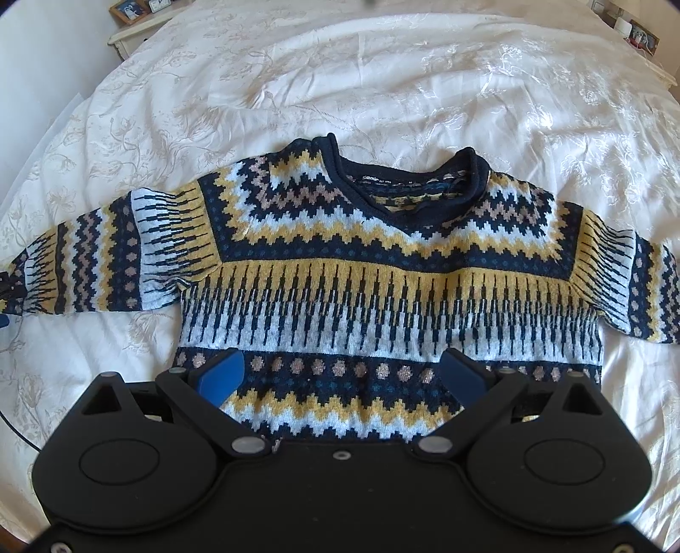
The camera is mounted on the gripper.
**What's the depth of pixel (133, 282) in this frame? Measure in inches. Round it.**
11

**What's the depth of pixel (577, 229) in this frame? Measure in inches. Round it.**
11

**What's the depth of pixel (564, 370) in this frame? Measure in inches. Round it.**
9

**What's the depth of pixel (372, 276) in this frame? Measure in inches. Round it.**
11

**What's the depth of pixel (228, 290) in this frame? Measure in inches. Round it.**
11

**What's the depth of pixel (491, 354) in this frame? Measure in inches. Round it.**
9

